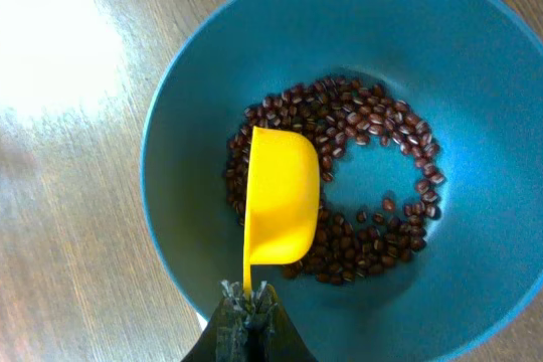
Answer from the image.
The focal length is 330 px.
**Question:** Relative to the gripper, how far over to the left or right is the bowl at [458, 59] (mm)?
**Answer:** Seen from the wrist camera, the bowl is offset from the fingertips by 96 mm to the right.

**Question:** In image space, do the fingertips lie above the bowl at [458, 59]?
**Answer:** No.

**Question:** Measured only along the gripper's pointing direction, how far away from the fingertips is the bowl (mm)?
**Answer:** Along the tool axis, the bowl sits beyond the tool tip by 93 mm.

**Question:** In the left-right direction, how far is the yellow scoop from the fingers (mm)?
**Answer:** The lateral move that lines the hand up with the yellow scoop is 11 mm to the right.

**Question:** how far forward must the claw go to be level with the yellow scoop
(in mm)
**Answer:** In the gripper's forward direction, the gap from the tips to the yellow scoop measures 46 mm.

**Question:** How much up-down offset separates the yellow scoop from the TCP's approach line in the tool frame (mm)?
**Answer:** The up/down move of the end effector in its own frame that lines it up with the yellow scoop is 6 mm up.

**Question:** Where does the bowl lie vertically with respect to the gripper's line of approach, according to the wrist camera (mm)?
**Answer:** In the gripper's frame, the bowl sits relative to its pointing line, up or down, at 59 mm up.

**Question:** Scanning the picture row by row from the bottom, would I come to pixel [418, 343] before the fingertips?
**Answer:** Yes.

